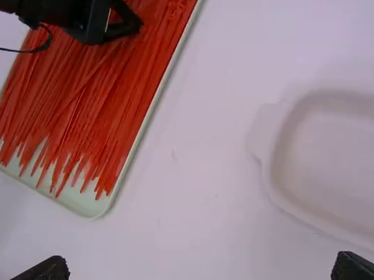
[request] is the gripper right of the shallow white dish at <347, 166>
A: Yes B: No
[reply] B
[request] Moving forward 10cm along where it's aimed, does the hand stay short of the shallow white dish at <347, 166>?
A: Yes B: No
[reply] A
